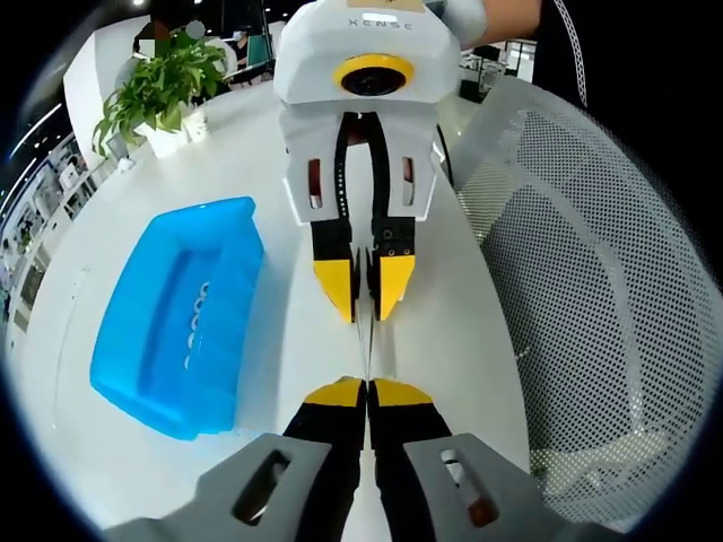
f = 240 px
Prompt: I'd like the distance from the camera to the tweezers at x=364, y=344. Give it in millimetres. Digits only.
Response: 149

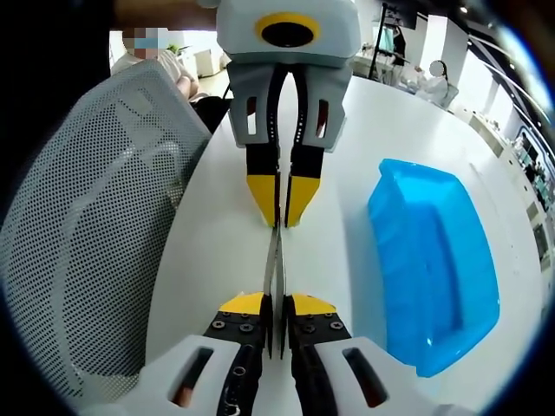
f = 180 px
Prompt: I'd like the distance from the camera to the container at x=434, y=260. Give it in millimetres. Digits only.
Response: 131

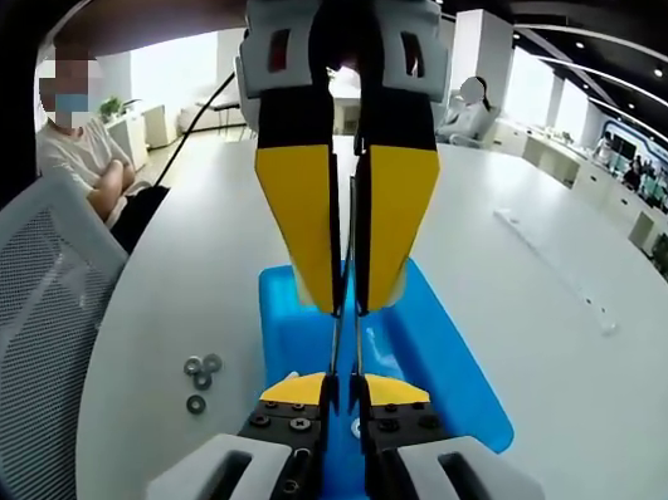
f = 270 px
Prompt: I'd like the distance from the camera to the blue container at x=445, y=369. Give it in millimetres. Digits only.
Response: 155

